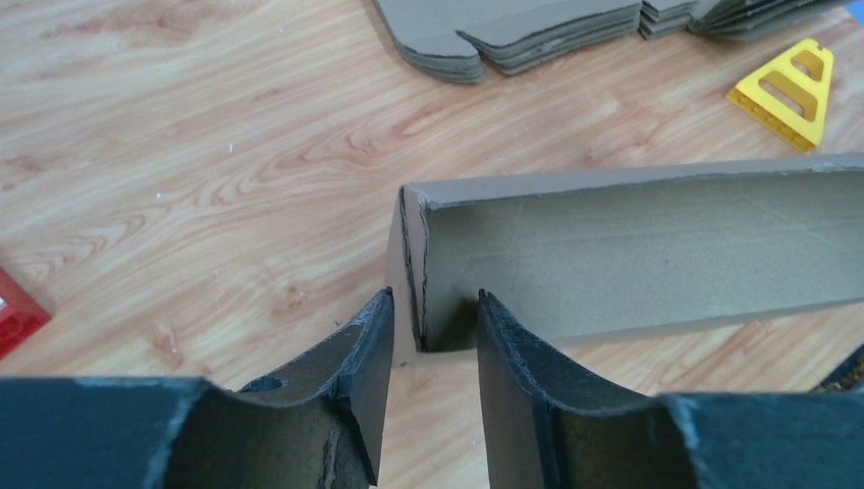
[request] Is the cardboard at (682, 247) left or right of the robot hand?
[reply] right
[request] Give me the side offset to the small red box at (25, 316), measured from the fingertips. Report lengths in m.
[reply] left: 0.265 metres
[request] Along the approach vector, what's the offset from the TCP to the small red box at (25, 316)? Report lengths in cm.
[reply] 6.1 centimetres
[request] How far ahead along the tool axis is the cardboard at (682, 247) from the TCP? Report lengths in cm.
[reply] 2.6 centimetres
